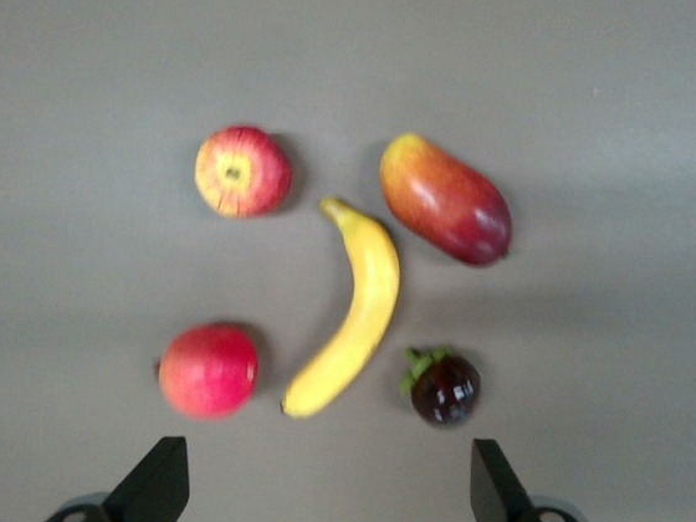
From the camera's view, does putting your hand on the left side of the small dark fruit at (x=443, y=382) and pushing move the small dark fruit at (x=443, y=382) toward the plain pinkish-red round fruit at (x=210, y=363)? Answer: no
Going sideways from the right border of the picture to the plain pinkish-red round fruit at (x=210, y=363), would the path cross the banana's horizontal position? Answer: yes
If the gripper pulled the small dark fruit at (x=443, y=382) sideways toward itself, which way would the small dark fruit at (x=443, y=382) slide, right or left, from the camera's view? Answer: left
